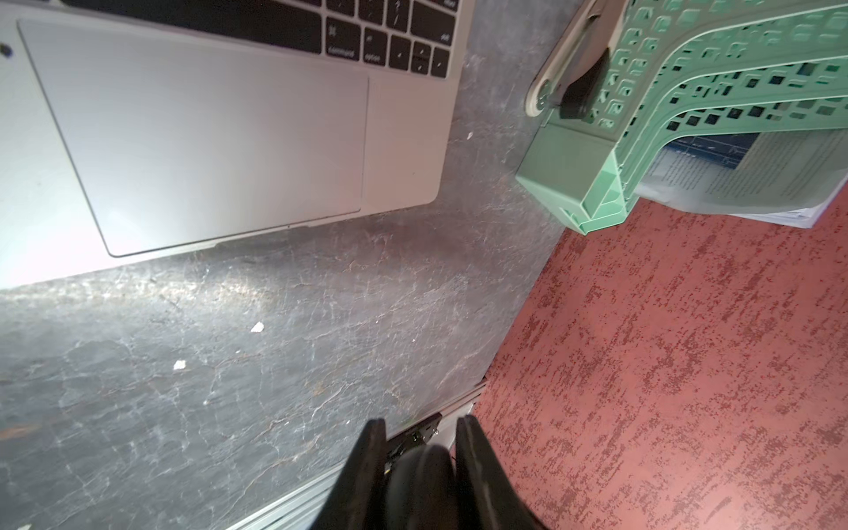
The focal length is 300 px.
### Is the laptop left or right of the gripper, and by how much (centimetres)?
Left 10.4 centimeters

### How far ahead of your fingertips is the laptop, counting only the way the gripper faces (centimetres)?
8.9 centimeters

